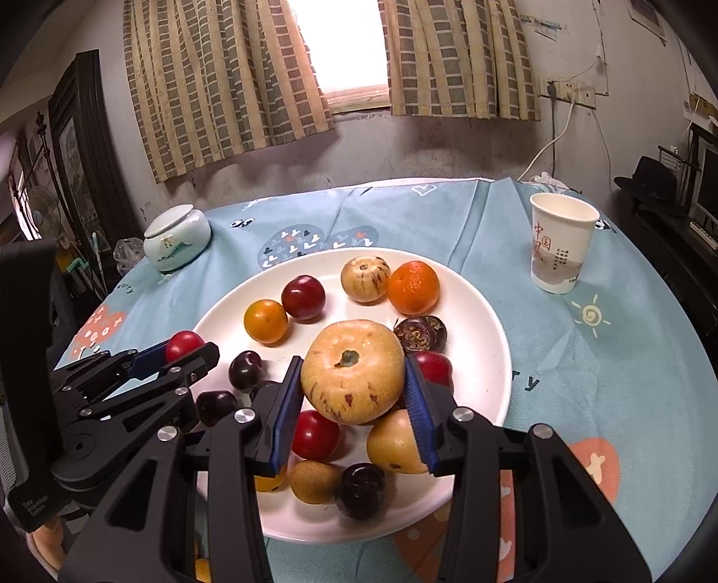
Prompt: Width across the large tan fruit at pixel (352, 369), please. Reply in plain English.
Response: I'd put it at 0.041m.

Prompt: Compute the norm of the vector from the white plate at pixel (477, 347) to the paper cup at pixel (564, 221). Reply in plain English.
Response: The distance is about 0.130m.

